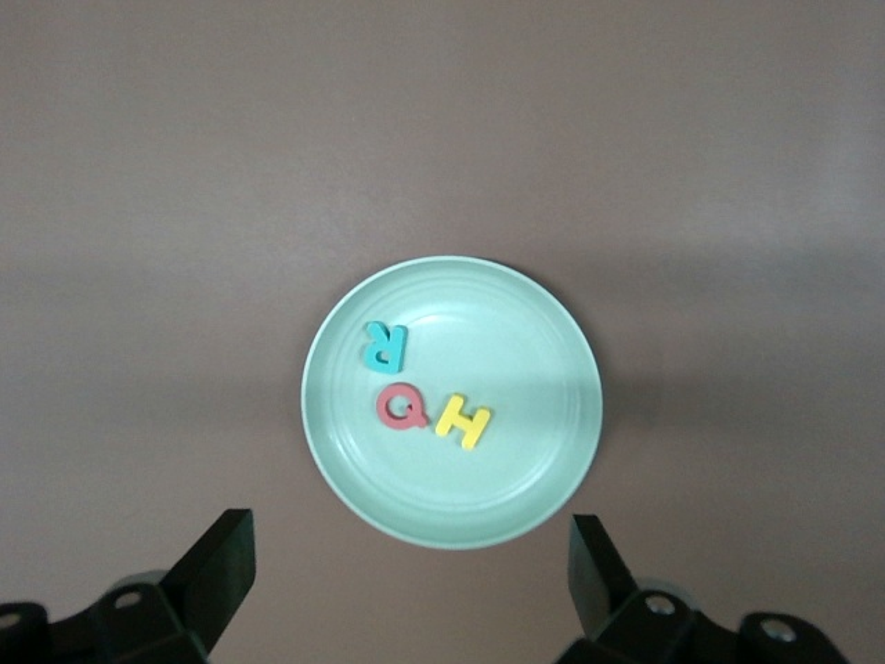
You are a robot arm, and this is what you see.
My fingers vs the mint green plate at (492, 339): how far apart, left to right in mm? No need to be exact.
41 mm right
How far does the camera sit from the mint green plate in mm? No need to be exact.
364 mm
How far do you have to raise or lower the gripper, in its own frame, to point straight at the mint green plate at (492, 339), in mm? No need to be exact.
43 mm up
